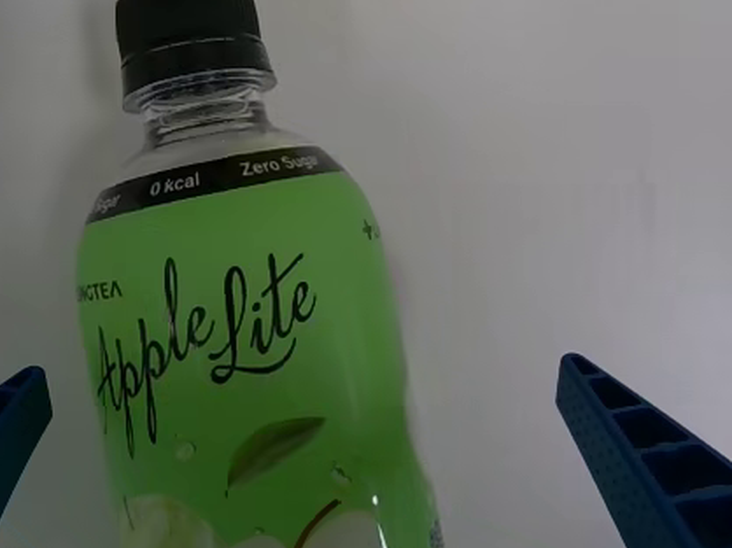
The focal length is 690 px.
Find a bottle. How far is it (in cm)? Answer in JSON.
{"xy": [253, 410], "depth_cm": 11.3}
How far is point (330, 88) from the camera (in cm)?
19.0
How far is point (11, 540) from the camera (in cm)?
15.1
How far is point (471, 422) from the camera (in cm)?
19.0
